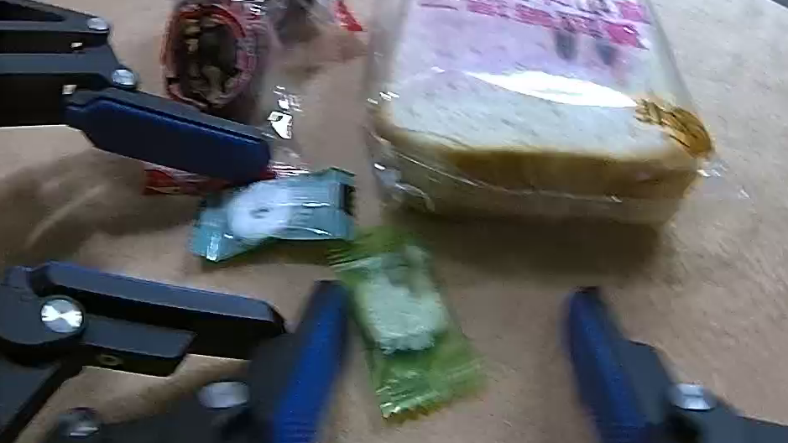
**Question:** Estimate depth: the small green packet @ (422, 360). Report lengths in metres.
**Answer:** Maybe 0.114 m.

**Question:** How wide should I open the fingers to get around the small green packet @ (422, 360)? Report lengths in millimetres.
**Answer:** Looks like 21 mm.

